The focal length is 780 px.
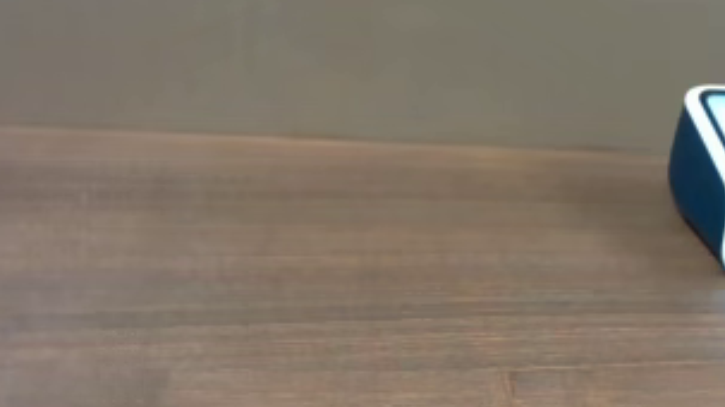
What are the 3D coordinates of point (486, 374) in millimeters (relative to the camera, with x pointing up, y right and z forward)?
(-86, 63, 382)

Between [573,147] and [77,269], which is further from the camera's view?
[573,147]

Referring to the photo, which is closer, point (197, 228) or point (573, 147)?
point (197, 228)

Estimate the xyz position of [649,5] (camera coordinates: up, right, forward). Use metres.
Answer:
(0.153, 0.221, 0.577)

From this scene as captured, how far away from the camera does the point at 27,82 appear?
61.5cm

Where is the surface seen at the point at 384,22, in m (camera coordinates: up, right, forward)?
(0.135, 0.018, 0.589)

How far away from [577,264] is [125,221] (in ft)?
0.923

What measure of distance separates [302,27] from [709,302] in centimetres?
34.9

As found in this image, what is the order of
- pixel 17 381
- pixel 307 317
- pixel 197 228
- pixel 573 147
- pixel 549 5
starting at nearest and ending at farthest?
pixel 17 381 → pixel 307 317 → pixel 197 228 → pixel 549 5 → pixel 573 147

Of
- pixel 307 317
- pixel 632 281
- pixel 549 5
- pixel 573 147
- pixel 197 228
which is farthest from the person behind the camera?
pixel 573 147

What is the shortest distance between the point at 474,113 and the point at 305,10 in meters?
0.152

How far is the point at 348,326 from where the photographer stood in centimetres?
41.6

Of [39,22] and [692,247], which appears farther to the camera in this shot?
[39,22]

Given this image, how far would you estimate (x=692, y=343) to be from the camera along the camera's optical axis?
1.327 feet

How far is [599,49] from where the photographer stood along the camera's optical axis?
59.4 centimetres

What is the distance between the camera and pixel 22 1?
58.7cm

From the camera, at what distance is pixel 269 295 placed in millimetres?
440

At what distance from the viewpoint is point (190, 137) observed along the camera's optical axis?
621 millimetres

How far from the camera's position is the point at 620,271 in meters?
0.467

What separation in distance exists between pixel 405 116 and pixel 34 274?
29.4cm

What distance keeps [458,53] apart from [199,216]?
23.1cm

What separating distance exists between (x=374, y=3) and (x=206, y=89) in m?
0.144

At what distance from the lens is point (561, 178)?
0.582 metres
